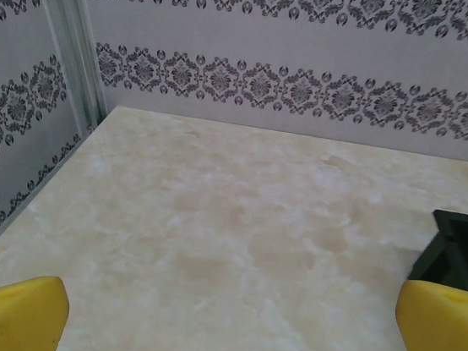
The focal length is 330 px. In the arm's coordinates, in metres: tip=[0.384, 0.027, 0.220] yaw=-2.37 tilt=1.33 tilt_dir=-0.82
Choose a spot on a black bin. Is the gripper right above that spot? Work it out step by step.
Black bin: at (439, 248)
Spot straight below the gripper: below the image
Gap right in the image ≈ 0.195 m
Gap up in the image ≈ 0.134 m
Image right, in the arm's axes = (cos(yaw), sin(yaw)) = (cos(-2.37), sin(-2.37)) = (-0.717, -0.697)
Image up, in the arm's axes = (-sin(yaw), cos(yaw)) = (0.697, -0.717)
Move = gap right × image right + gap up × image up = 0.195 × (-0.717, -0.697) + 0.134 × (0.697, -0.717) = (-0.046, -0.232) m
Goal = tip + move = (0.384, 0.027) + (-0.046, -0.232) = (0.338, -0.205) m
Distance to move = √((-0.046)² + (-0.232)²) = 0.237 m
Lined up (within 0.02 m)? 0.237 ≥ 0.02, so no
